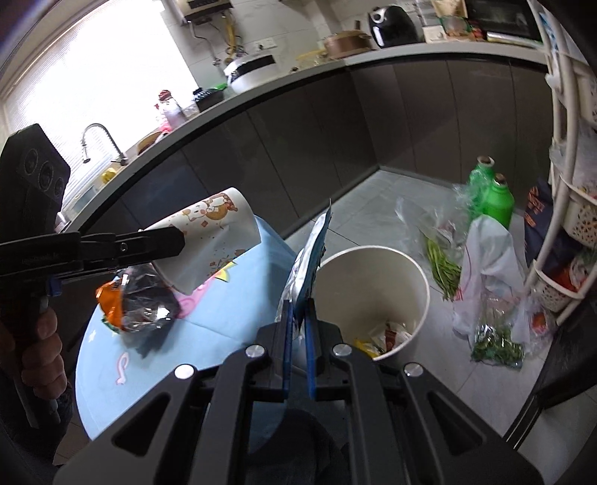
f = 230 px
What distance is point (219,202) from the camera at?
Roughly 15.3 cm.
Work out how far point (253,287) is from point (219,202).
Roughly 13.4 cm in a straight line.
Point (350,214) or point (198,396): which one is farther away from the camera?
Looks like point (350,214).
